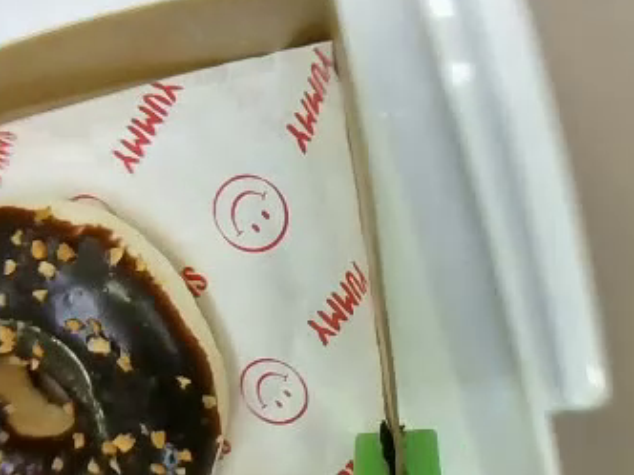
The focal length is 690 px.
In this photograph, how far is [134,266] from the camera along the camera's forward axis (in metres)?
0.164

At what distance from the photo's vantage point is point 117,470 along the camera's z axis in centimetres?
17.2

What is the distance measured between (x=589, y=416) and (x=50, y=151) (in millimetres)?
171

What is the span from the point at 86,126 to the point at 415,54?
8.4 cm

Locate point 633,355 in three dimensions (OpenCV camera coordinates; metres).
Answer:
(0.094, 0.034, 0.188)

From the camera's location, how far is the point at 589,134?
0.171 m

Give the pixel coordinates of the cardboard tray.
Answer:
(109, 41)

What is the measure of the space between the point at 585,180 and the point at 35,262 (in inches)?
5.64

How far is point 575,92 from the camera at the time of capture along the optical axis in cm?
16.8

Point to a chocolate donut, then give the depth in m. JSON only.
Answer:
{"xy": [117, 332], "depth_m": 0.164}

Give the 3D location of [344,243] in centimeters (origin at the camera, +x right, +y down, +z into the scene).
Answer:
(0.7, 0.1, 16.7)

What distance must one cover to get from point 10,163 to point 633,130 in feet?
0.550

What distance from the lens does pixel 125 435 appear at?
17.0 centimetres

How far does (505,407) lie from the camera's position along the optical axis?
18.3cm

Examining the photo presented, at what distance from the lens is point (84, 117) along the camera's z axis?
169mm

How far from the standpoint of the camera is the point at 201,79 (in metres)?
0.163
